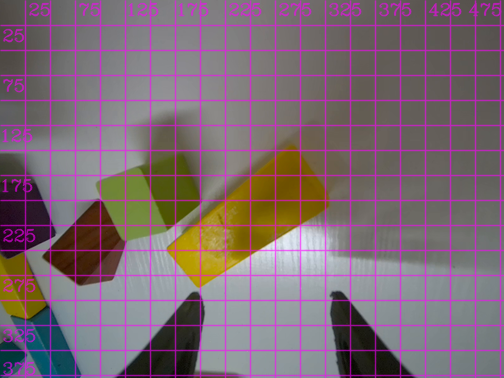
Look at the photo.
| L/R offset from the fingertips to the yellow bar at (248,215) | 8 millimeters left |
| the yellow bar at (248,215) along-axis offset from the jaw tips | 21 millimeters |
